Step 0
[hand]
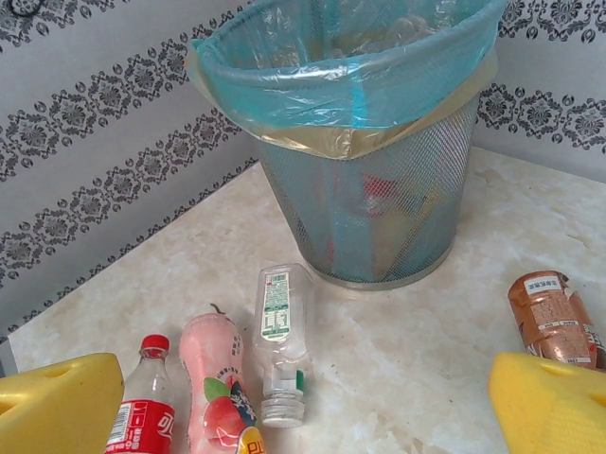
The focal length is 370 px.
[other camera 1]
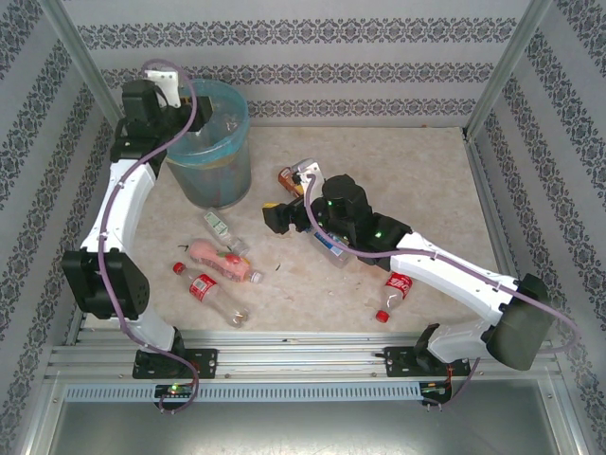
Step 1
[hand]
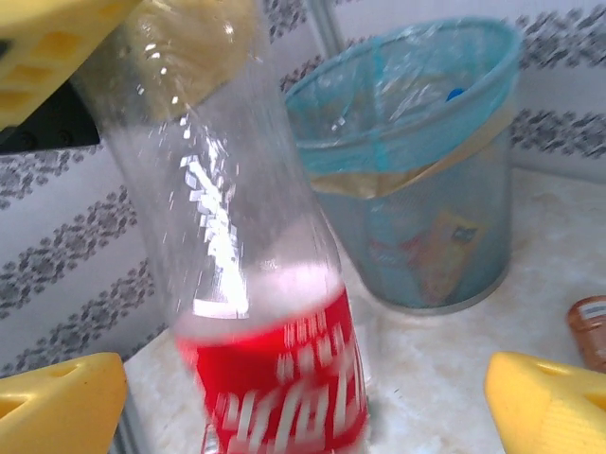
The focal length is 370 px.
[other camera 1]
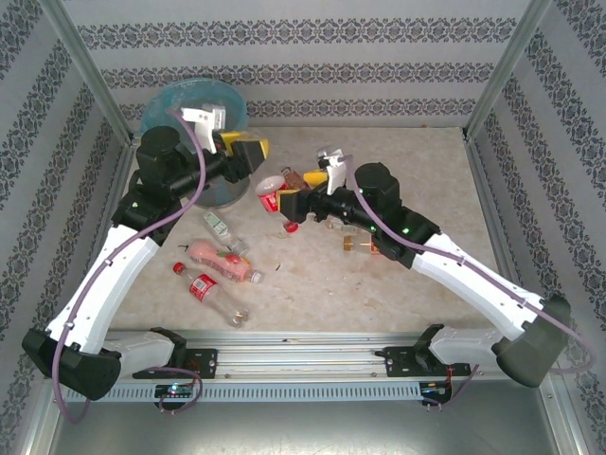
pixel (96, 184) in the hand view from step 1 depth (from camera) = 59.5 cm
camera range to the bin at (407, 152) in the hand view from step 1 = 31.0 cm
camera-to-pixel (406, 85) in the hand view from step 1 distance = 49.5 cm
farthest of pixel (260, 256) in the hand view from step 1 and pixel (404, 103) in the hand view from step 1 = pixel (404, 103) in the hand view from step 1
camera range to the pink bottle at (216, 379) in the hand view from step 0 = 34.7 cm
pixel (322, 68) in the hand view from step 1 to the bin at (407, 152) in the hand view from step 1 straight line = 25.0 cm
